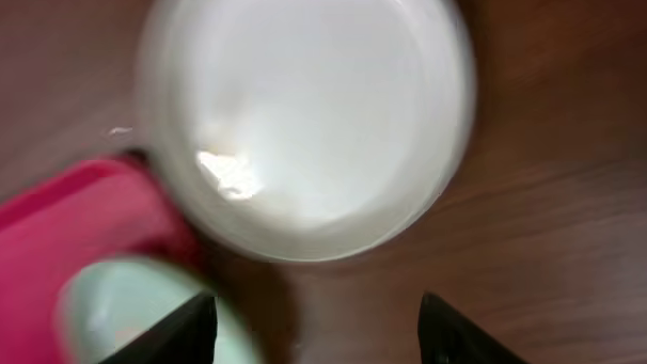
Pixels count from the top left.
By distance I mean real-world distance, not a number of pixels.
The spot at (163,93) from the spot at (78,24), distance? Around 3.1 inches, point to point.
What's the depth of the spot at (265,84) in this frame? Estimated at 8.3 inches.
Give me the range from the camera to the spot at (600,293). 7.7 inches or so.
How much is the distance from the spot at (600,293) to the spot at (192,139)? The distance is about 10.4 inches.
